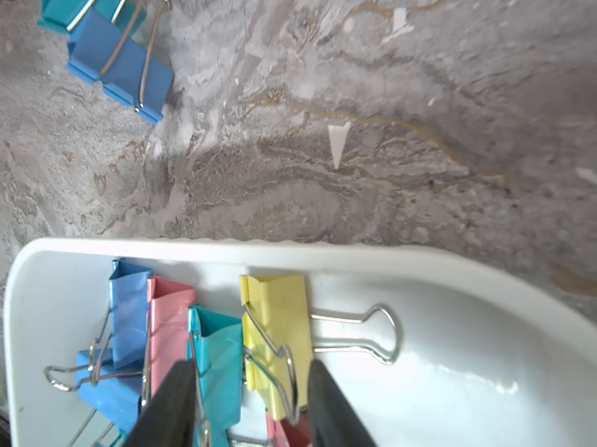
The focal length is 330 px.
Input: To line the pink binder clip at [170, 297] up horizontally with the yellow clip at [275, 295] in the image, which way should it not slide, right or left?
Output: left
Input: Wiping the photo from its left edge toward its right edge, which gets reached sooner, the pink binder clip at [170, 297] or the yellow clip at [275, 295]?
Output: the pink binder clip
